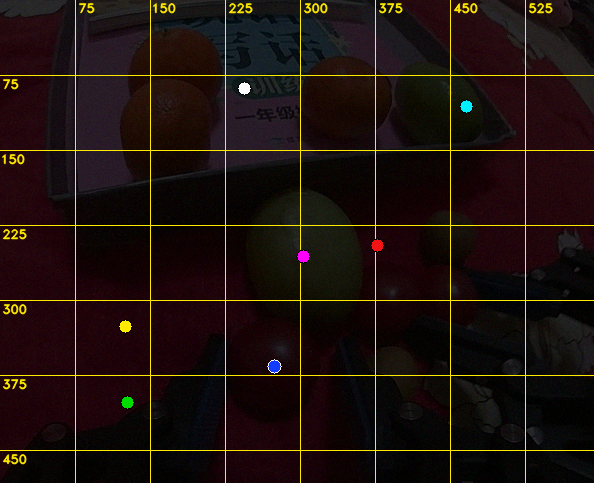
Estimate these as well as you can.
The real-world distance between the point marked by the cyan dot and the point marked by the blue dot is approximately 15 cm.
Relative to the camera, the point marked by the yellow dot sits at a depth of 10 cm.
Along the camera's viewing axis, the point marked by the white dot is 16 cm out.
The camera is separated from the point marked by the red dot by 15 cm.
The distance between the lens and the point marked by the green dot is 9 cm.
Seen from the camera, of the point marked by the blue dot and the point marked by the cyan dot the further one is the point marked by the cyan dot.
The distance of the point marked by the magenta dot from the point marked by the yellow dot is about 6 cm.
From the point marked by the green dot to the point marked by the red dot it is 12 cm.
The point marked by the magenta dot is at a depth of 11 cm.
